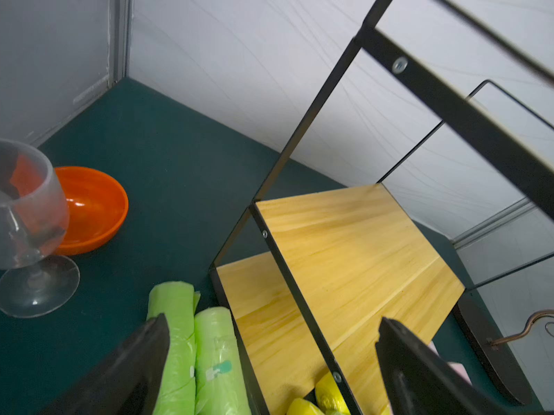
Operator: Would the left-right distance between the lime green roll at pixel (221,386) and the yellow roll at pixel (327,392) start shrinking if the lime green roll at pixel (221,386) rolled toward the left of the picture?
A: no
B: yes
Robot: A
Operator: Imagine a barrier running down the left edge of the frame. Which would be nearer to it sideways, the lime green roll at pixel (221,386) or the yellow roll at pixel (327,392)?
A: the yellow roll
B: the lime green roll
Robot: B
